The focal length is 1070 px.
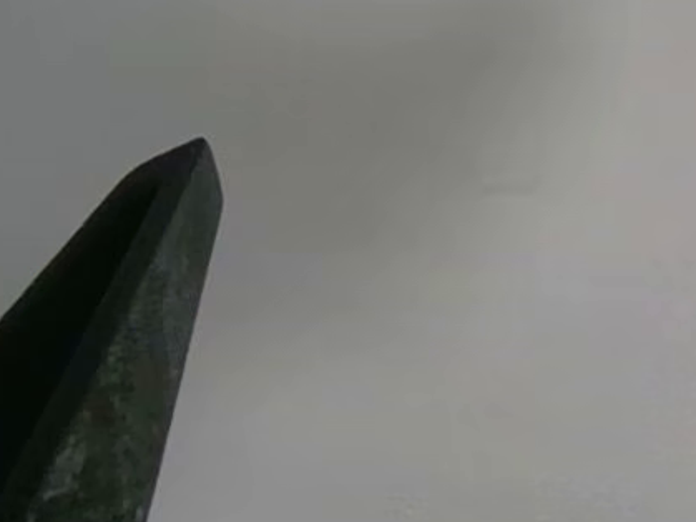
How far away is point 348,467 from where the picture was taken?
24.0cm

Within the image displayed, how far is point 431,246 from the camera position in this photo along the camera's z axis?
0.779 feet

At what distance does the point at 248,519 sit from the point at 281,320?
4.4 centimetres

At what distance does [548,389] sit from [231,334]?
0.232 ft

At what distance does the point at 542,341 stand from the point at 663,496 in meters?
0.04

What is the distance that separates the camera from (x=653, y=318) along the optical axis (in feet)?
0.76

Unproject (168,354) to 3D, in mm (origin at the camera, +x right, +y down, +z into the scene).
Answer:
(-17, 9, 111)

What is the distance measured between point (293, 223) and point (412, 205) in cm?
2.7

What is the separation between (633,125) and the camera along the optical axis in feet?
0.76

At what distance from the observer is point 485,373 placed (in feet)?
0.78

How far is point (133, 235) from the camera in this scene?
109mm

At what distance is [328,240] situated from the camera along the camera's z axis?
0.788ft

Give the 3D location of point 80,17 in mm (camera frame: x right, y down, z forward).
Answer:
(-58, -54, 247)

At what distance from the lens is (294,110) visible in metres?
0.24

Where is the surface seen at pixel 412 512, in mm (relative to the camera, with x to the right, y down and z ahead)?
(15, 55, 239)

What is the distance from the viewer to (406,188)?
0.781 feet

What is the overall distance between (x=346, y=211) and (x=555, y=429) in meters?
0.07
